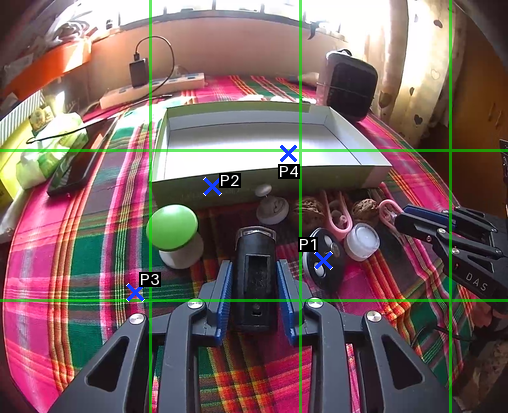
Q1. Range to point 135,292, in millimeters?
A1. 109 mm

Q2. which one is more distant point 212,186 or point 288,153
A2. Point 288,153

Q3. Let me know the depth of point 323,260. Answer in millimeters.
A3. 120 mm

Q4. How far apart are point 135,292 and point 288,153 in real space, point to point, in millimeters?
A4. 203 mm

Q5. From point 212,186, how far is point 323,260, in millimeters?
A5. 93 mm

